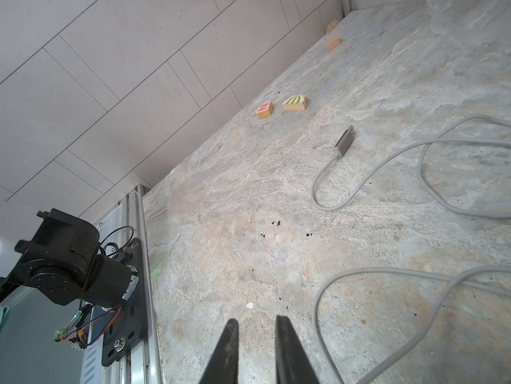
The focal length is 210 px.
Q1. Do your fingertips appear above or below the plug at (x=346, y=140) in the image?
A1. below

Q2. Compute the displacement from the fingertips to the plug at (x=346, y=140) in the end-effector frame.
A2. right 12.7 centimeters, then up 2.9 centimeters, then forward 24.2 centimeters

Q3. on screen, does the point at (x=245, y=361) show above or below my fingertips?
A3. below

